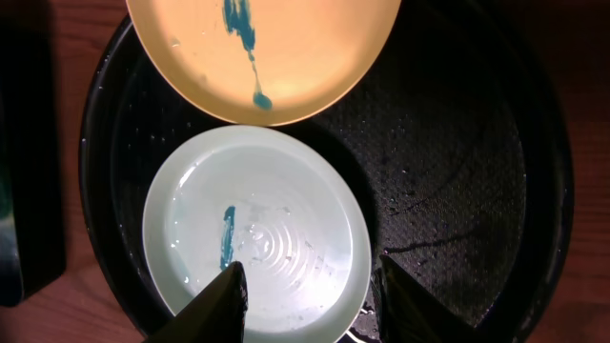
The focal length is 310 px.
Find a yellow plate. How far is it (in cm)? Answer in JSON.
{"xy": [305, 48], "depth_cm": 20.8}
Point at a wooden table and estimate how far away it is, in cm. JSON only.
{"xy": [71, 57], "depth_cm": 28.1}
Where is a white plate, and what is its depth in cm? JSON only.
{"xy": [285, 237], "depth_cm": 23.8}
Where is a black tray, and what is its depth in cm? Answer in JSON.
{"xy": [457, 143], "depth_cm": 19.9}
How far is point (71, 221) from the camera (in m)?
0.31
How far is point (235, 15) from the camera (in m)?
0.22
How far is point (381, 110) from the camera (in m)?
0.21
